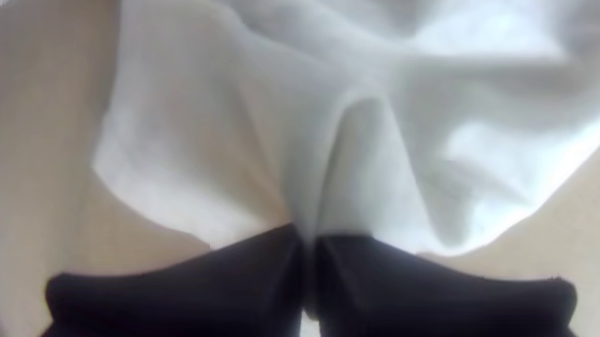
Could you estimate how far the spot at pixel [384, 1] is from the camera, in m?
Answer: It's about 0.120 m away.
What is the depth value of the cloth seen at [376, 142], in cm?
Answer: Roughly 10.6 cm.
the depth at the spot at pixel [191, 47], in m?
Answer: It's roughly 0.141 m from the lens.
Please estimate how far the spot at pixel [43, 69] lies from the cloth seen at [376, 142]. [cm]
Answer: It comes to 24.4 cm.
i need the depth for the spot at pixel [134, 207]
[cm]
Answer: Roughly 16.4 cm from the viewpoint.
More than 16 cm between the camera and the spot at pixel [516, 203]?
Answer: No.
